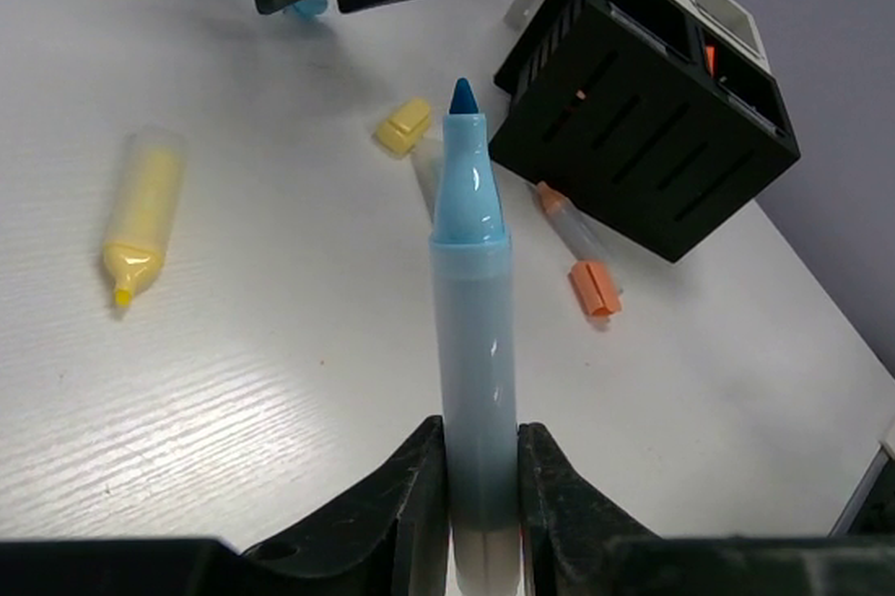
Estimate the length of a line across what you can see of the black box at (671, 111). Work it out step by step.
Actual span ≈ 22.1 cm
Endpoints: (527, 23), (779, 177)
Span in pixels = √((779 - 527)² + (177 - 23)²) = 295 px
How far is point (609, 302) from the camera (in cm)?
43.1
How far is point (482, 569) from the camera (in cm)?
4.0
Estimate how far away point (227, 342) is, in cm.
28.1
